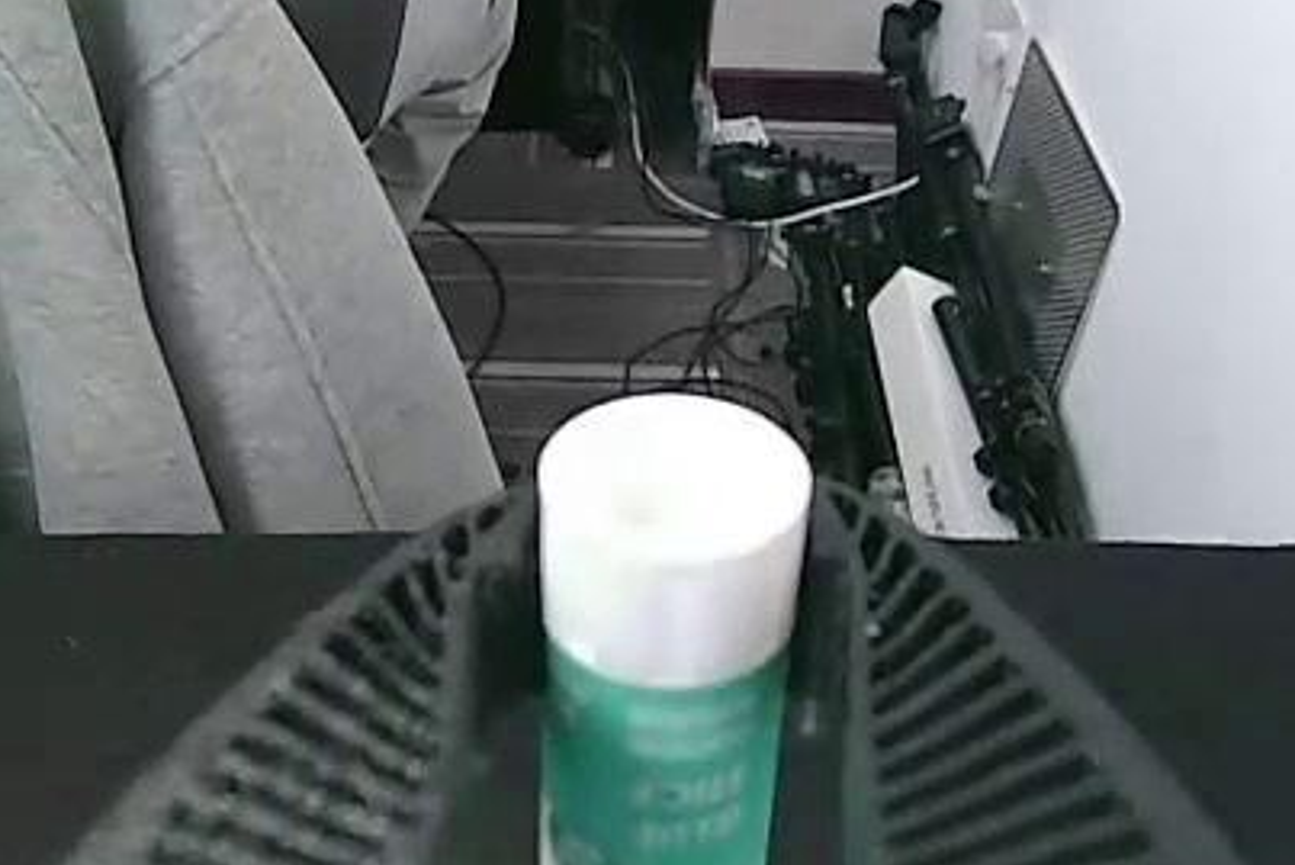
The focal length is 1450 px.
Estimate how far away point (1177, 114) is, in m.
1.066
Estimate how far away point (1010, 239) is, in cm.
138.6
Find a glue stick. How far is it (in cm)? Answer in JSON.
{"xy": [676, 500], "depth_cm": 11.9}
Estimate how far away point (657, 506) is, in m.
0.119
